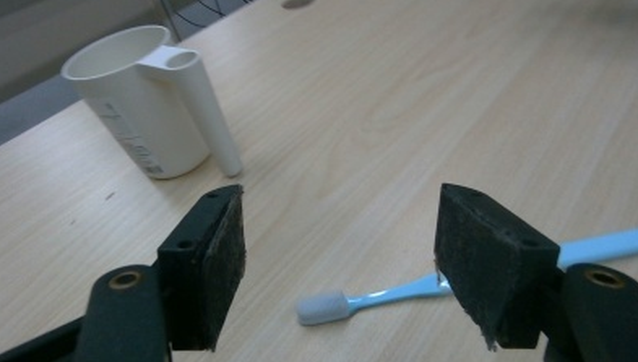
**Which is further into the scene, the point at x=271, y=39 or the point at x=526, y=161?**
The point at x=271, y=39

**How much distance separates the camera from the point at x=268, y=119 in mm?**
320mm

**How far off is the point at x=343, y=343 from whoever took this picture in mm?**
176mm

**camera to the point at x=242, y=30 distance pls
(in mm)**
474mm

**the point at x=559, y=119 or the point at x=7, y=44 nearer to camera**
The point at x=559, y=119

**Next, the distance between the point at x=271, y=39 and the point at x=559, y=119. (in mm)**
320mm

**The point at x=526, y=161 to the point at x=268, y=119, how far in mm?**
207mm

